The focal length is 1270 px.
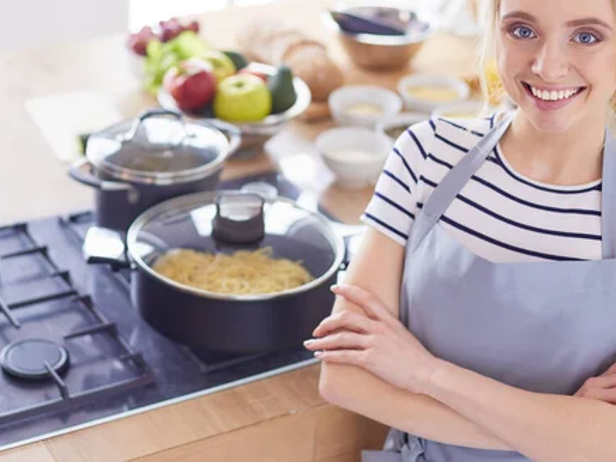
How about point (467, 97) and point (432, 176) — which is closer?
point (432, 176)

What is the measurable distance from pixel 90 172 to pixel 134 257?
31 cm

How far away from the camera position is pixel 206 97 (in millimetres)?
2397

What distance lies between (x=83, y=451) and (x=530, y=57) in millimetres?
774

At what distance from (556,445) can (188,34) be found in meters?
1.33

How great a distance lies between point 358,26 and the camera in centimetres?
278

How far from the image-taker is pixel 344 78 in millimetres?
2659

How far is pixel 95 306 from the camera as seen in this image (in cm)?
197

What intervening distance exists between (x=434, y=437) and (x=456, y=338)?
0.14 metres

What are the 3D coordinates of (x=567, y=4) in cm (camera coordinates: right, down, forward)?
(32, -28, 155)

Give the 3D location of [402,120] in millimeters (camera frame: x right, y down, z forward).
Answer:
(185, -217, 2501)

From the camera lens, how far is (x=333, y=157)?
232 cm

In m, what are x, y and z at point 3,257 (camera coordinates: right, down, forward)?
(-0.49, 0.04, 2.07)

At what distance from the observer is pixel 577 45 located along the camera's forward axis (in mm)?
1582

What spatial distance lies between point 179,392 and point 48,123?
2.79 feet

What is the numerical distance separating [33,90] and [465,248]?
1.21 m

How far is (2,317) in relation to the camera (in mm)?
1942

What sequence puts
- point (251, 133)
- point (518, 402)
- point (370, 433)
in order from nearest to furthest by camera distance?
point (518, 402), point (370, 433), point (251, 133)

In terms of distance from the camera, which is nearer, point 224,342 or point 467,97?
point 224,342

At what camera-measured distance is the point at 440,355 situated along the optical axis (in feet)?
5.67

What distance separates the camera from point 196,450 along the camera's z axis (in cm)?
173

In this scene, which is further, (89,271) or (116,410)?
(89,271)

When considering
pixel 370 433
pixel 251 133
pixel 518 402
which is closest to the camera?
pixel 518 402
